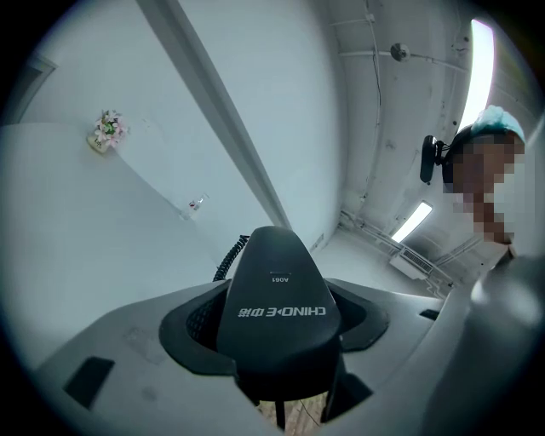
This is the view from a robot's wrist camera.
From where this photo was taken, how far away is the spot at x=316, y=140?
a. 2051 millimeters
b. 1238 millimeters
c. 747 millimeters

b. 1238 millimeters

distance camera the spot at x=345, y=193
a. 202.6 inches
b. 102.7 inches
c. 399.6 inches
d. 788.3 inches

b. 102.7 inches

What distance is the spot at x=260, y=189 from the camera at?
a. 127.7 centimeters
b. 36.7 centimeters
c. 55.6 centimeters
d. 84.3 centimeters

a. 127.7 centimeters

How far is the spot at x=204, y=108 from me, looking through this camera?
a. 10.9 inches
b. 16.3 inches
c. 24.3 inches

c. 24.3 inches

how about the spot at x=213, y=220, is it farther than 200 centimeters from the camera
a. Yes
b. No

b. No

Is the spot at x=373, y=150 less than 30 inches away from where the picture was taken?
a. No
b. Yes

a. No

